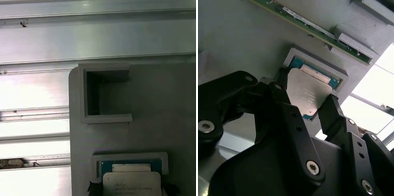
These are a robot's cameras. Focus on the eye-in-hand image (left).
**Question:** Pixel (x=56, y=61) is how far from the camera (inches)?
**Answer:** I'd say 7.2 in.

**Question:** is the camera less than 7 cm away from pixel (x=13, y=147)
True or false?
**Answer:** False

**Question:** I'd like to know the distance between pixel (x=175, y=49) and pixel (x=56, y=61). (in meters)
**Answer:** 0.102 m

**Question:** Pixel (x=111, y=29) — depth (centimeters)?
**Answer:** Pixel (x=111, y=29) sits about 18.3 cm away.

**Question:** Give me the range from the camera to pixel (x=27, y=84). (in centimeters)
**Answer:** I'd say 18.2 cm.

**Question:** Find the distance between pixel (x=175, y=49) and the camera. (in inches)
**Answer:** Around 6.9 in.

